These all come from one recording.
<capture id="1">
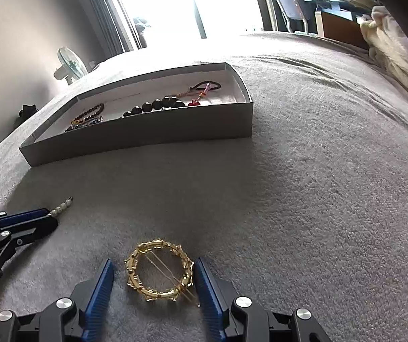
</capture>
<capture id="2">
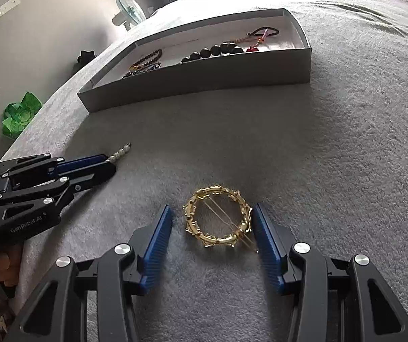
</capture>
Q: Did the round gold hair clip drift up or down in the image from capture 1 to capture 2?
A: up
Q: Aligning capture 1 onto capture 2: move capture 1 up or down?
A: up
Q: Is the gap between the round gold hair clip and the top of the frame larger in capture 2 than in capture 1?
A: no
